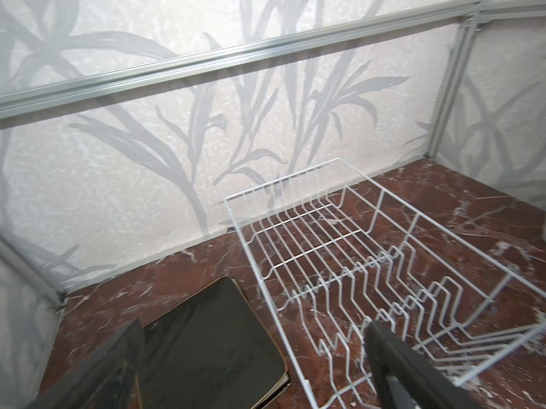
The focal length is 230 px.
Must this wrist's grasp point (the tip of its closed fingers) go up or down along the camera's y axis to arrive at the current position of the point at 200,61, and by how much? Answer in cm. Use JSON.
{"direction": "up", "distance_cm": 29.9}

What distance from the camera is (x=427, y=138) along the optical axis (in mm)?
848

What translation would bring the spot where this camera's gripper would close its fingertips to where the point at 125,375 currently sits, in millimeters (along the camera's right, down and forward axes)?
(-45, 8, -14)

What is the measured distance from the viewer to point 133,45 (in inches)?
15.26

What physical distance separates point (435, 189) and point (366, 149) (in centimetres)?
21.5

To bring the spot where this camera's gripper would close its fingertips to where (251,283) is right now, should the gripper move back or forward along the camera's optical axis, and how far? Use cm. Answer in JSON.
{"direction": "forward", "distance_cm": 40.7}

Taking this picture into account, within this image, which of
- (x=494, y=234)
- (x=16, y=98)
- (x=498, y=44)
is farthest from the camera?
(x=498, y=44)

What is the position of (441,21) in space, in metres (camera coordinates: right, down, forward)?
(0.437, -0.449, 0.646)

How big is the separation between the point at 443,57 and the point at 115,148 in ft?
2.954

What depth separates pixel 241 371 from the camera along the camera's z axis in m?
0.341

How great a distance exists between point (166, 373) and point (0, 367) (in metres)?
0.330

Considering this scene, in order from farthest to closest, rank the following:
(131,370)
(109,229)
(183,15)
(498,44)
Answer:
(498,44)
(109,229)
(183,15)
(131,370)

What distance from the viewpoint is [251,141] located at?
578mm

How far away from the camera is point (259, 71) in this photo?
0.506 metres

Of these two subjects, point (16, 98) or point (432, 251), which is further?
point (432, 251)

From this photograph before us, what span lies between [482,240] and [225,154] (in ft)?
1.989

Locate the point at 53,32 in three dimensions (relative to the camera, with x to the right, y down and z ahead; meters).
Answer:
(-0.351, -0.257, 0.335)

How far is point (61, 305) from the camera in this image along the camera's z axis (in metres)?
0.512

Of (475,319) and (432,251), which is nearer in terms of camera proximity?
(475,319)

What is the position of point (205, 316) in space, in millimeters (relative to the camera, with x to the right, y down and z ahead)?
(-124, 189, 407)

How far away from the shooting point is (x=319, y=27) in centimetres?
51.6

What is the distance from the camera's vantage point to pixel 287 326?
1.405ft

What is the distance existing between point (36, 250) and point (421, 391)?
70.6 cm

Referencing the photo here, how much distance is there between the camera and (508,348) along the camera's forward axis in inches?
11.29

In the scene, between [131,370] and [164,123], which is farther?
[164,123]

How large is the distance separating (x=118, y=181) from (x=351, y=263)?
544 millimetres

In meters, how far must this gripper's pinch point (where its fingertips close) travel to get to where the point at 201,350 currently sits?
0.339
